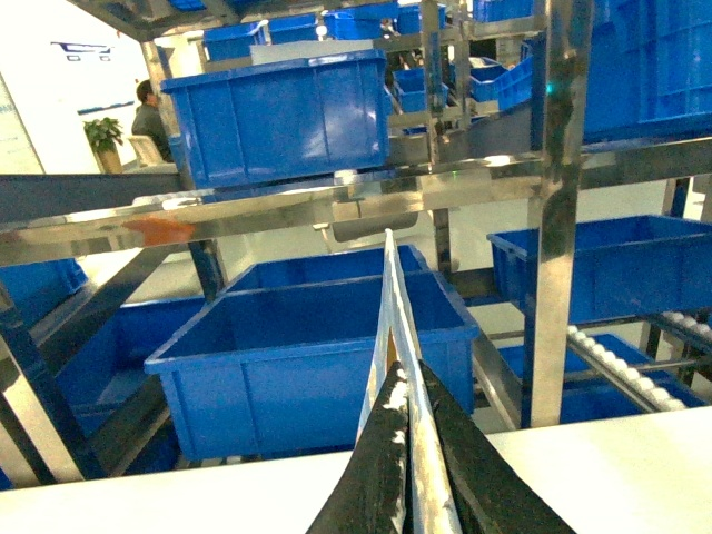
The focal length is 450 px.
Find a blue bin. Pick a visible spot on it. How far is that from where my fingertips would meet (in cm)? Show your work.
Where the fingertips would meet: at (405, 377), depth ≈ 10.0 cm
Blue bin: at (327, 97), depth ≈ 68.8 cm
Ahead = object depth − fingertip depth = 68.8 − 10.0 = 58.8 cm
Right of the fingertips ≈ -6.9 cm
Down from the fingertips ≈ -29.9 cm
Distance = √(ahead² + right² + down²) = √(58.8² + (-6.9)² + (-29.9)²) = 66.3 cm
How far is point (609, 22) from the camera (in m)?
0.480
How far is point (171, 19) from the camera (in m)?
0.975
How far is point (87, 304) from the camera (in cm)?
75.7
